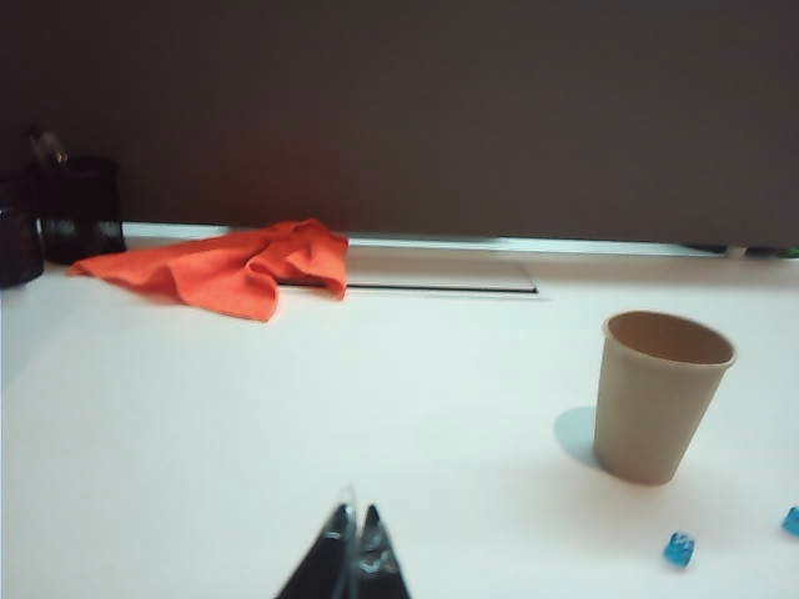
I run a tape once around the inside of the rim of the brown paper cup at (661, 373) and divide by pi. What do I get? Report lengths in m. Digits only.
0.069
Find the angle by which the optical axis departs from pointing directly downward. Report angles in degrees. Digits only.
65
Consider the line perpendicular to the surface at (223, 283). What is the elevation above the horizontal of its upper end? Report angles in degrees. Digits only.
77
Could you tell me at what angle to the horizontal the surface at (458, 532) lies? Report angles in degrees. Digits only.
0
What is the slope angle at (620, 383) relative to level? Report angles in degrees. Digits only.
81
